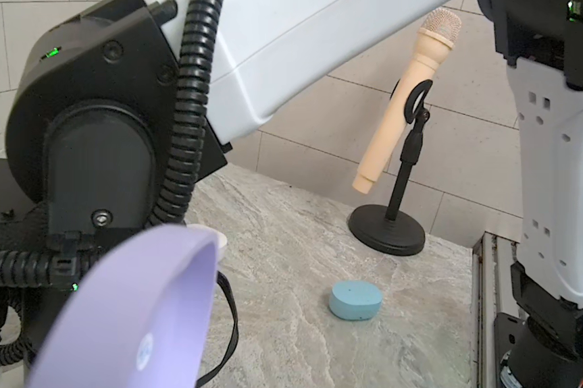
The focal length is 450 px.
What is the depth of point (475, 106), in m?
0.688
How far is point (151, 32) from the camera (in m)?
0.141
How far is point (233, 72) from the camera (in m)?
0.158
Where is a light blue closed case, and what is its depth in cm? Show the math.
Position in the image: (356, 300)
Endpoints: (328, 300), (382, 300)
Size in pixels = 382 - 328 = 54 px
Real size: about 6.0 cm
Depth = focal length * real size / size in pixels = 450 * 6.0 / 54 = 50.0 cm
